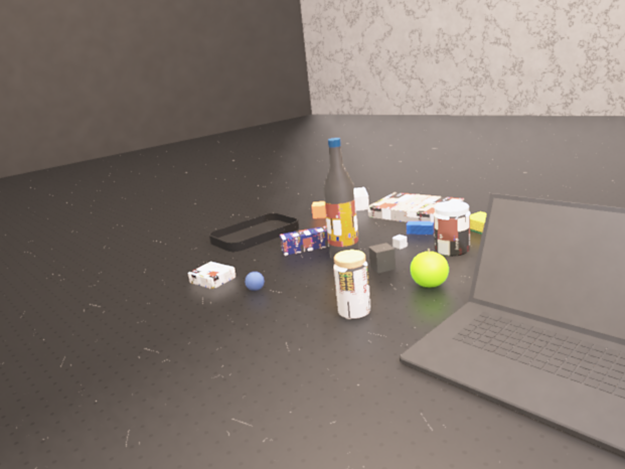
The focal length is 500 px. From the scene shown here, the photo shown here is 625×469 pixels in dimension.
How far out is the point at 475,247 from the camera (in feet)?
4.081

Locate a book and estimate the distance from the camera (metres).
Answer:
[407,207], 1.497 metres

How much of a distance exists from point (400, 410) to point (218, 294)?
0.562 meters

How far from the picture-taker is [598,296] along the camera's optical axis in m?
0.809

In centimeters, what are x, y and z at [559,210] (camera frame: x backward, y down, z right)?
(-86.4, -4.1, 43.0)

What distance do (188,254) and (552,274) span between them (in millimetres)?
951

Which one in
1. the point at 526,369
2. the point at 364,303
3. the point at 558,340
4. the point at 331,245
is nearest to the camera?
the point at 526,369

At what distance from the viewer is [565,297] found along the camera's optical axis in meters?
0.844

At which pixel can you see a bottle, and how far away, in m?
(339, 203), 1.199 m

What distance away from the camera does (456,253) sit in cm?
119.4

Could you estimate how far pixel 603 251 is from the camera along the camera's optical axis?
811 mm

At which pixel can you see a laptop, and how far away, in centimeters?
[548, 319], 86.0 centimeters

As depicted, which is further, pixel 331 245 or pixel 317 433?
pixel 331 245

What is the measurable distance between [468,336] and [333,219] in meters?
0.478

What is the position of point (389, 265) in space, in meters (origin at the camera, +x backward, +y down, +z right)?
(-1.162, 0.072, 0.182)

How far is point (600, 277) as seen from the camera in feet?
2.658

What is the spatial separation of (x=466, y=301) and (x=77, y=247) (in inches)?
48.14

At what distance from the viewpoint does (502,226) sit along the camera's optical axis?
0.930m

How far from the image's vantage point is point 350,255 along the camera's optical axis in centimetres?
95.5

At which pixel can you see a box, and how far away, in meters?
(211, 275), 1.185 meters

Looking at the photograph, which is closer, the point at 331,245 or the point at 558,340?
the point at 558,340
